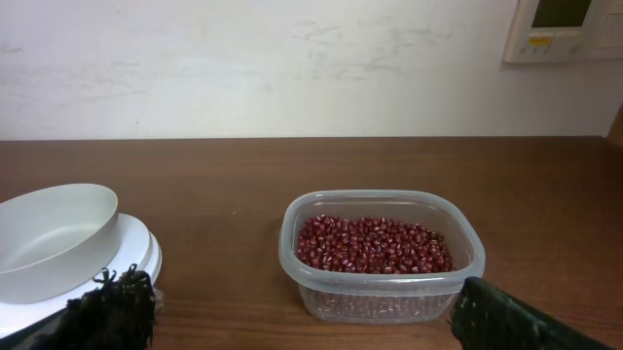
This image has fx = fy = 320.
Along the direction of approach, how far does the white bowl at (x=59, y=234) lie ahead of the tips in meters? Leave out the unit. 0.190
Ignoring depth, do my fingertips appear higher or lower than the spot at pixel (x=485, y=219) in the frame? lower
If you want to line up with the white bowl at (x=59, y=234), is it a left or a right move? left
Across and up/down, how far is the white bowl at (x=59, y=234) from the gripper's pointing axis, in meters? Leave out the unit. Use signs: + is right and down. (-0.254, 0.116)
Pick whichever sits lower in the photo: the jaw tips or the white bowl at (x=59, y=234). the jaw tips
